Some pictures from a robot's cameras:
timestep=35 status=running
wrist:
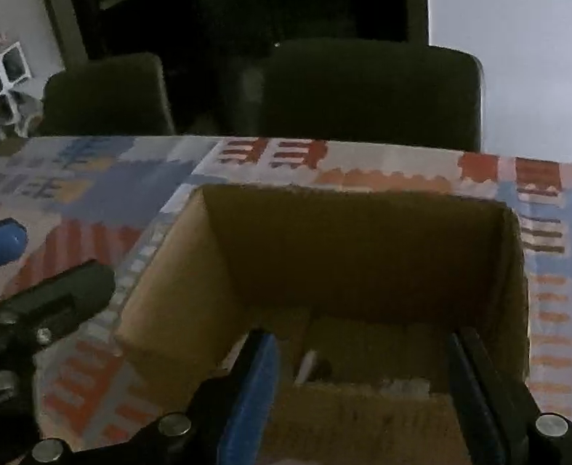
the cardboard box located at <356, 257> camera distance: 339 mm
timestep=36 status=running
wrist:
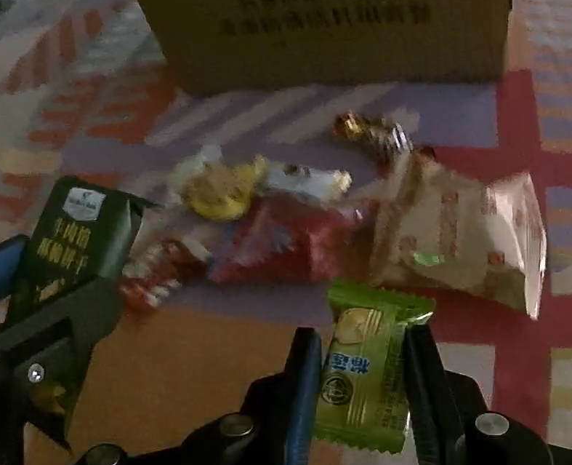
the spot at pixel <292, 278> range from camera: 218 mm
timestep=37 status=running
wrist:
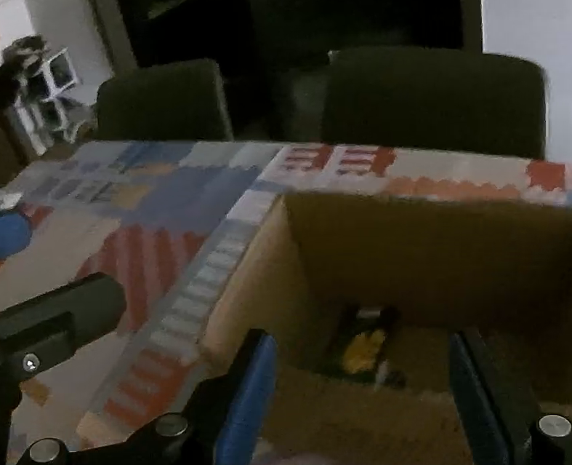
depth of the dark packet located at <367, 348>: 349 mm
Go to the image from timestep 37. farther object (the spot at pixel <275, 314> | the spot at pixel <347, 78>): The spot at pixel <347, 78>
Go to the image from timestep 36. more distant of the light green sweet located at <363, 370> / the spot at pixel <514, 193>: The spot at pixel <514, 193>
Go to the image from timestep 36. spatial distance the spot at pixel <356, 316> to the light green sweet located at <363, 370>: 15 mm
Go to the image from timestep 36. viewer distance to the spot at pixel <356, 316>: 119 mm
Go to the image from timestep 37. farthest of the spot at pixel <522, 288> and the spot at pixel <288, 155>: The spot at pixel <288, 155>
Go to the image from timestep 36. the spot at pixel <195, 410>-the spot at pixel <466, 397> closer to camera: The spot at pixel <466, 397>
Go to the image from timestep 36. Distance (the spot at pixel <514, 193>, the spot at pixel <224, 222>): 152 mm
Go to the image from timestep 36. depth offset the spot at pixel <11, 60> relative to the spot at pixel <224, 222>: 305 mm
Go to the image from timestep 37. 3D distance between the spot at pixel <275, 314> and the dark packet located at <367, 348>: 80 mm
